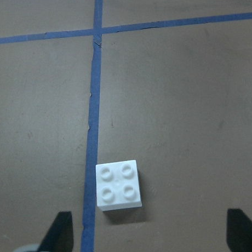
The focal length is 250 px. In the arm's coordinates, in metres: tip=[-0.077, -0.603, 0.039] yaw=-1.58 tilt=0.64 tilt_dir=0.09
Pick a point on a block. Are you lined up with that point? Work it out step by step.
Block: at (118, 185)
Going straight down, the gripper lands at: (149, 226)
Error right in the image: about -0.021 m
Error up in the image: about 0.026 m
Image right, in the arm's axes = (cos(yaw), sin(yaw)) = (cos(-1.58), sin(-1.58)) = (-0.009, -1.000)
Image up, in the arm's axes = (-sin(yaw), cos(yaw)) = (1.000, -0.009)
Move = error right * image right + error up * image up = -0.021 * (-0.009, -1.000) + 0.026 * (1.000, -0.009) = (0.026, 0.021) m
New position = tip + move = (-0.077, -0.603) + (0.026, 0.021) = (-0.051, -0.582) m
Distance to move = sqrt(0.026^2 + 0.021^2) = 0.033 m
Lined up (within 0.02 m)? 0.033 >= 0.02, so no
